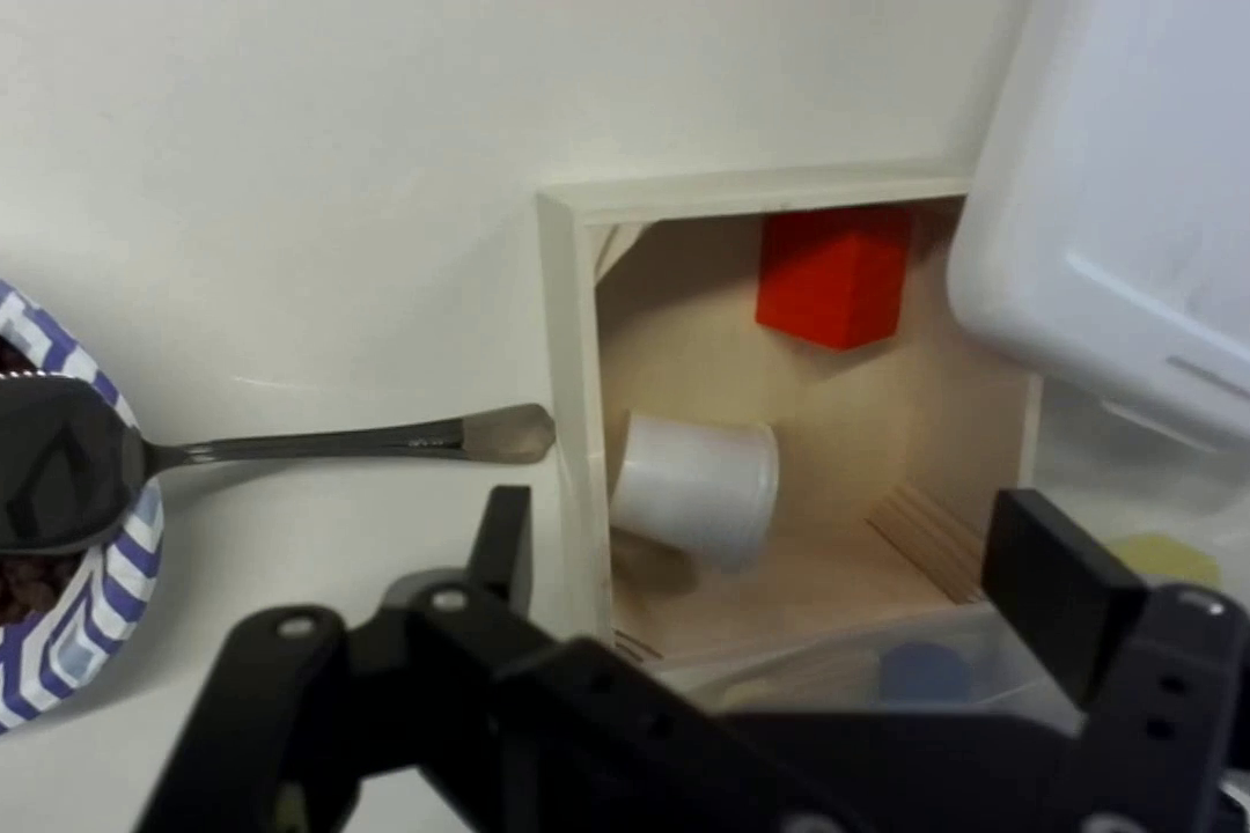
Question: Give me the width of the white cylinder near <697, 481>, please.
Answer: About 44mm.

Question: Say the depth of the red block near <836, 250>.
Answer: About 245mm.

